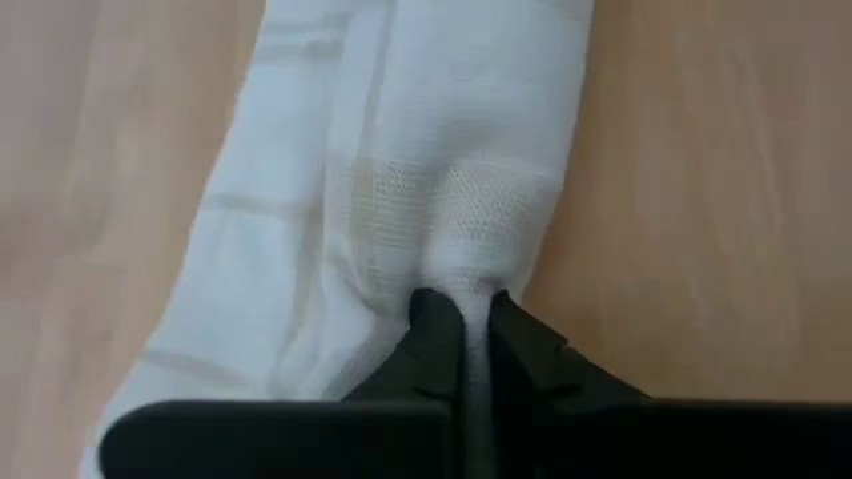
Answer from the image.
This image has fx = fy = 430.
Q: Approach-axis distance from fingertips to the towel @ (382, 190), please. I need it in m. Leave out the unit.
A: 0.018
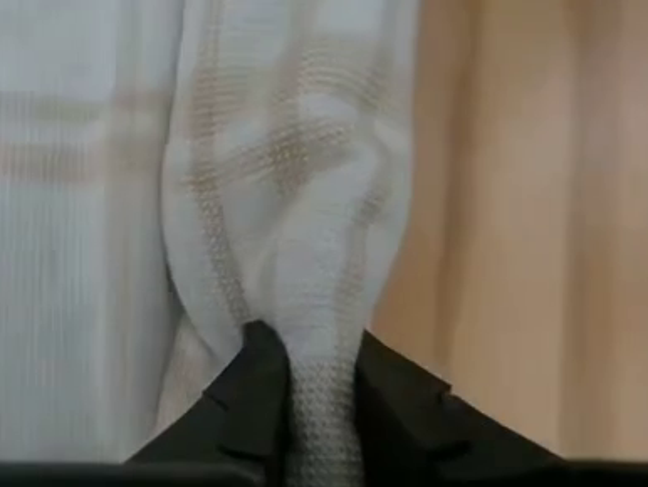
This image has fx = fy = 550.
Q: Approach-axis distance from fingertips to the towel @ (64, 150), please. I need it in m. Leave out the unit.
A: 0.039
